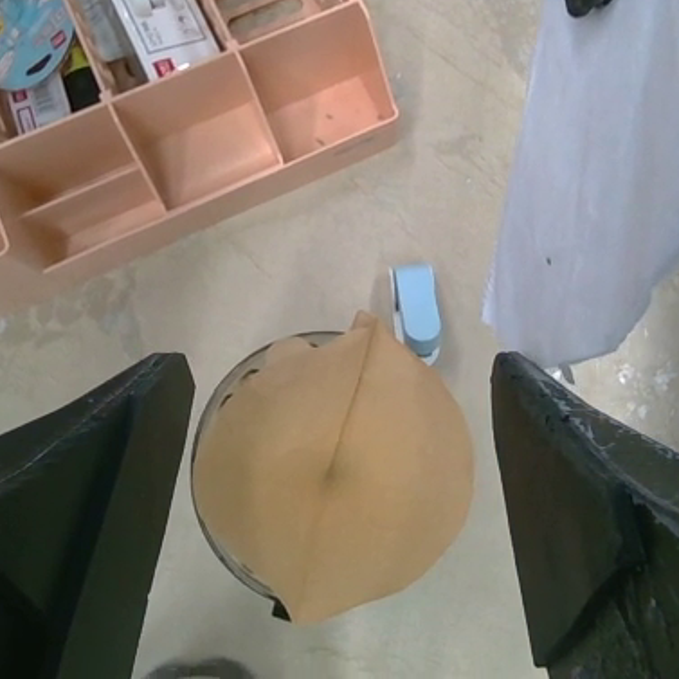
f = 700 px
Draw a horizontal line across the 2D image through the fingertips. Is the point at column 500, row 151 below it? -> nope
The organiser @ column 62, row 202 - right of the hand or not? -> nope
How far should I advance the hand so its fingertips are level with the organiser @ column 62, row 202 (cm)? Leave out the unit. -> 22.8
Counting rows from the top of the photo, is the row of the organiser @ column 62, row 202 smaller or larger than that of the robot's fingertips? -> smaller
